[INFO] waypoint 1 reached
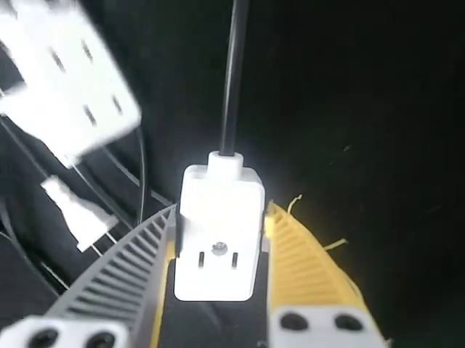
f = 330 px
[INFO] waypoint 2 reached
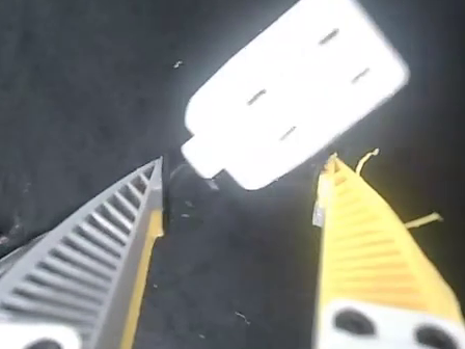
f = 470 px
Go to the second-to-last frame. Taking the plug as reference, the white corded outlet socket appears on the left side in the photo.
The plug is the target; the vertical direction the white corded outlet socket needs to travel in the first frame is down.
